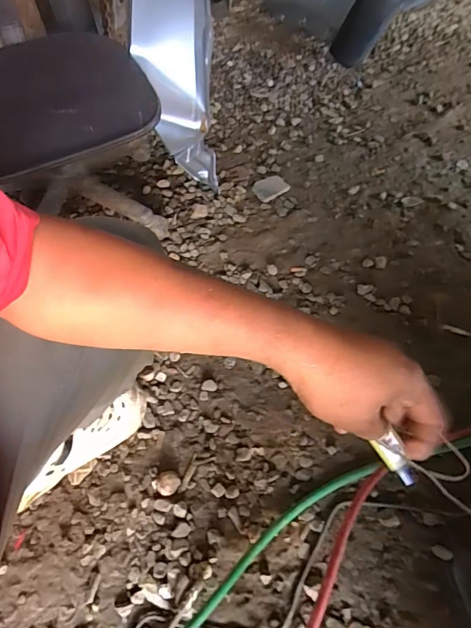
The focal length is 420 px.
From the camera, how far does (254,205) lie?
42.82 inches

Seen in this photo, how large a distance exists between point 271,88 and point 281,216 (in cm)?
61.6

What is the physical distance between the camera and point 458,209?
1.131m

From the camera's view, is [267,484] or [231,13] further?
[231,13]

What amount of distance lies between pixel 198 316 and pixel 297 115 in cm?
121.8

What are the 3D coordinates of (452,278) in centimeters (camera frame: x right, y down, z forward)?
(46.6, -8.6, 101.1)

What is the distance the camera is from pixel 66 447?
65.9 centimetres

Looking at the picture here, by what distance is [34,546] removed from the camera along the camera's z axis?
0.672m

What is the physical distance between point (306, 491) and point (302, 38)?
5.254 feet

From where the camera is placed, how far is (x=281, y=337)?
323 mm

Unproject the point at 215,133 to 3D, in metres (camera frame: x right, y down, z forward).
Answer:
(-0.066, -0.556, 1.238)

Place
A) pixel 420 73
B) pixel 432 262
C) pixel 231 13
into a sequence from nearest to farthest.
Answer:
1. pixel 432 262
2. pixel 420 73
3. pixel 231 13

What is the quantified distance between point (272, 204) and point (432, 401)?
0.814 meters

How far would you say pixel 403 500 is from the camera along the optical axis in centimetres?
75.7

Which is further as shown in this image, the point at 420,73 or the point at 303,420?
the point at 420,73

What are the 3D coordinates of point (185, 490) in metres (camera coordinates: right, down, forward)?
(-0.091, 0.291, 0.734)

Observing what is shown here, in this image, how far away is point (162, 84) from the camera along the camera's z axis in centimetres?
96.4

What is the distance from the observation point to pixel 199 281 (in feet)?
1.077

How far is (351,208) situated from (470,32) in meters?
1.228

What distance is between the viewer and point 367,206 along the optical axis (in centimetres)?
112.2

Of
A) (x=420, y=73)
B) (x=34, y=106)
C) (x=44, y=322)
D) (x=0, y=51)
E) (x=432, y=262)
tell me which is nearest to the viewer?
(x=44, y=322)

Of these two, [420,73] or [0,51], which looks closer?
[0,51]

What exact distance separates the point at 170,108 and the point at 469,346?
2.721 ft
